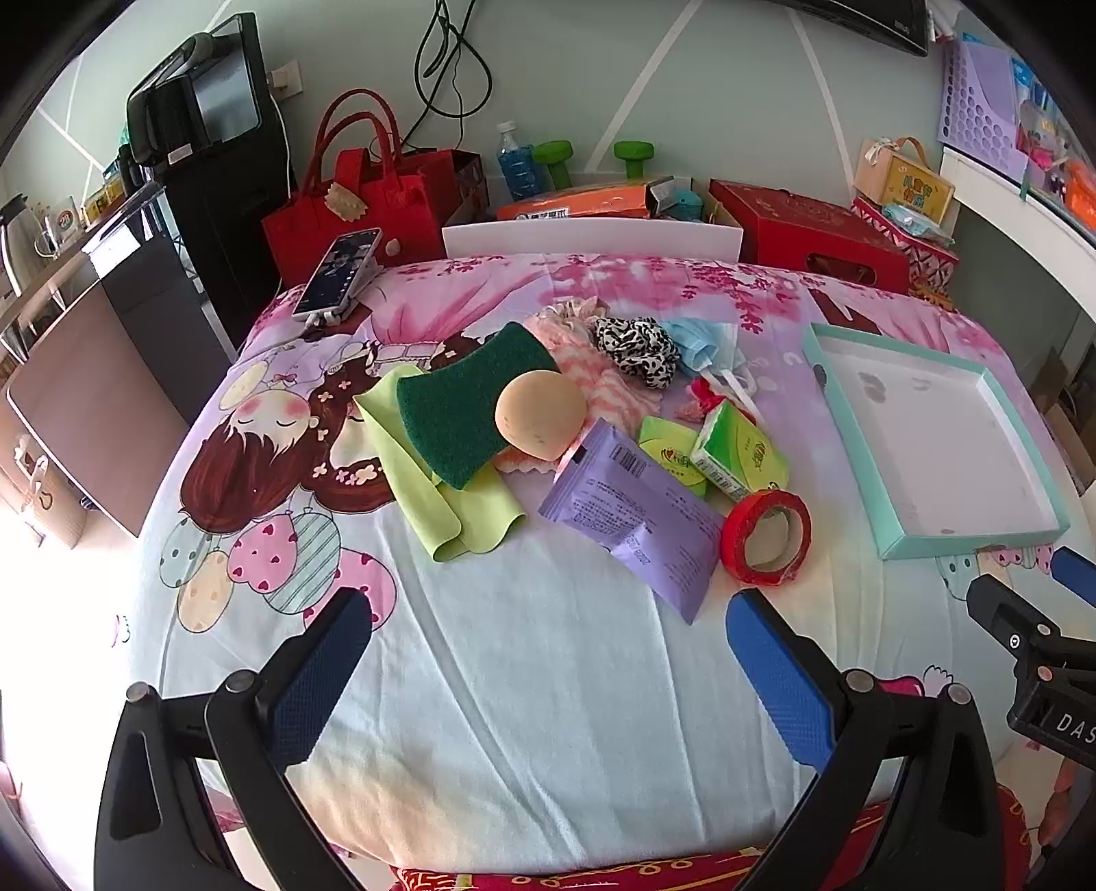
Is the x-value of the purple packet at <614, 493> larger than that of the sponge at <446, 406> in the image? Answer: Yes
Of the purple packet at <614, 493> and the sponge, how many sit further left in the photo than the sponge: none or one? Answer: None
